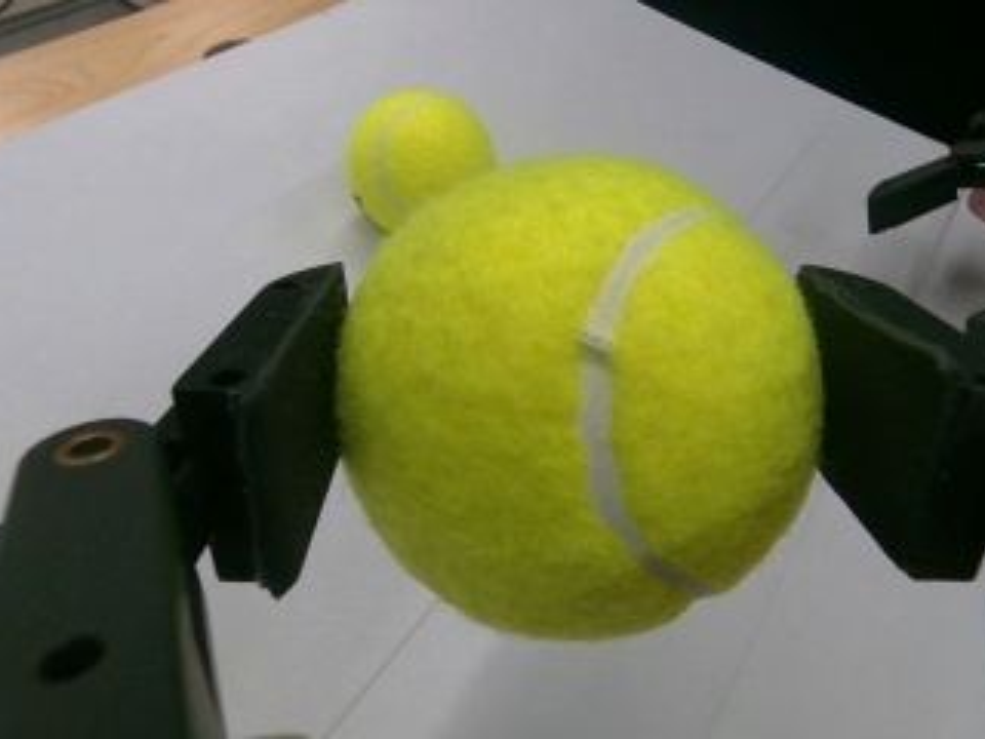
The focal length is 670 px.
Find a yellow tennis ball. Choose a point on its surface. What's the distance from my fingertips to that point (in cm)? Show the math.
Where the fingertips would meet: pixel (555, 340), depth ≈ 10.8 cm
Yellow tennis ball: pixel (580, 395), depth ≈ 7.7 cm
Ahead = object depth - fingertip depth = 7.7 - 10.8 = -3.1 cm
Right of the fingertips ≈ 0.2 cm
Down from the fingertips ≈ 0.8 cm
Distance = √(ahead² + right² + down²) = √((-3.1)² + 0.2² + 0.8²) = 3.2 cm
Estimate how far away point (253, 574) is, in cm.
8.1
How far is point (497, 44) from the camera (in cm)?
44.0
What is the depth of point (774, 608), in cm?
23.5
